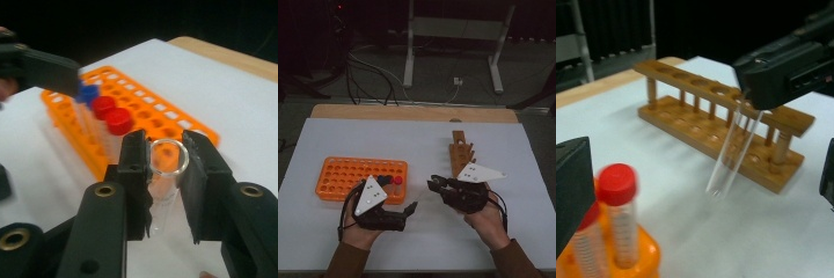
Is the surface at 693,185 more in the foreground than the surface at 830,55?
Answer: Nope.
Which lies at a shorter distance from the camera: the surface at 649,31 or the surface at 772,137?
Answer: surface at 772,137
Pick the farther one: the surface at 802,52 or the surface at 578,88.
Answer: surface at 578,88
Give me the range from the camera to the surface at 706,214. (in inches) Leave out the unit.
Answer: 10.1
